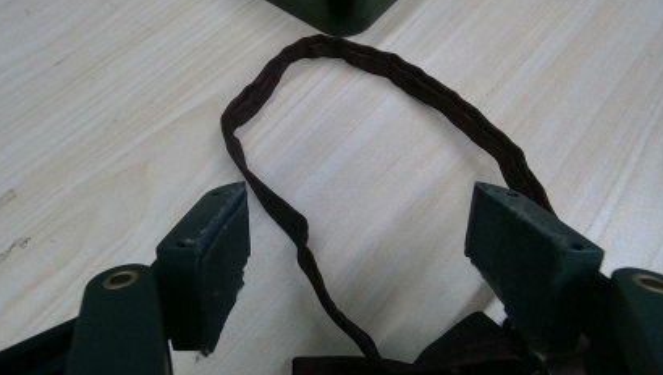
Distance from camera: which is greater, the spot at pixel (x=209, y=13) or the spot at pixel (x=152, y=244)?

the spot at pixel (x=209, y=13)

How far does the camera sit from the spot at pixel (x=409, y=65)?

17 centimetres, roughly.

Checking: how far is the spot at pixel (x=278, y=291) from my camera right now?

Around 14 centimetres.

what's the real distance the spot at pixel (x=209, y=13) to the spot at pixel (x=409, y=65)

Close to 12 centimetres.

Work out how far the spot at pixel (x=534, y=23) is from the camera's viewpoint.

19 centimetres, roughly.

